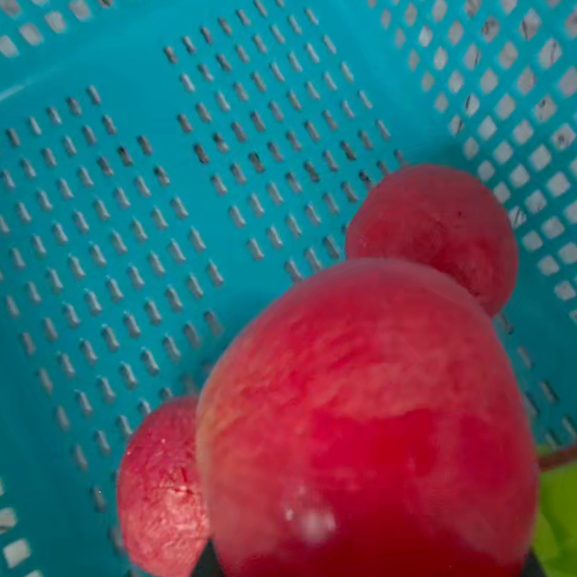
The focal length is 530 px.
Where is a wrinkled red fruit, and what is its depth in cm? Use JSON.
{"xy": [365, 449], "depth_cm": 6.3}
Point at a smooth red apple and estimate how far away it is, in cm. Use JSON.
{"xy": [160, 505], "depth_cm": 15.1}
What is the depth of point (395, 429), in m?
0.06
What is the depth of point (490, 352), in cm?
7.6
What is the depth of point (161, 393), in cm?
20.5
